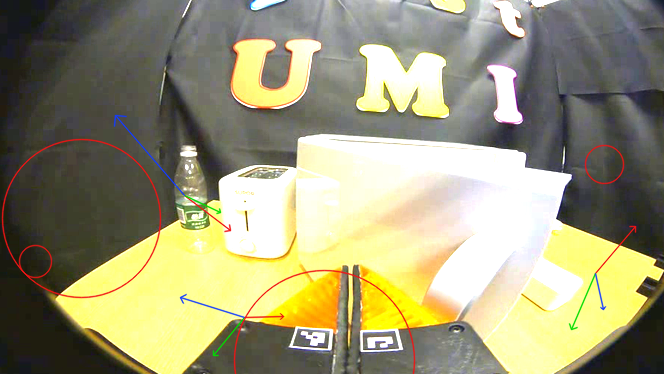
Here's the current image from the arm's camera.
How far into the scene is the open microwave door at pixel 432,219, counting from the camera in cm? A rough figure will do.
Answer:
13 cm.
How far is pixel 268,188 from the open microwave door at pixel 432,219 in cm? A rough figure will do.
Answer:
The distance is about 28 cm.
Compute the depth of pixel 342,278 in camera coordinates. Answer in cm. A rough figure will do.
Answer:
Approximately 13 cm.
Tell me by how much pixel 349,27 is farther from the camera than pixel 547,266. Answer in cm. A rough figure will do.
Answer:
by 42 cm
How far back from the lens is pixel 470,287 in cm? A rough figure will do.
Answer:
About 9 cm.
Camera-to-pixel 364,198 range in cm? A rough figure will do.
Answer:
18 cm.
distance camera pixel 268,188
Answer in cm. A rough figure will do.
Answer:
Pixel 268,188 sits about 36 cm away.
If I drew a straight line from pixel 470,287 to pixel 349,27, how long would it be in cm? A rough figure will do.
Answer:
Just about 90 cm.
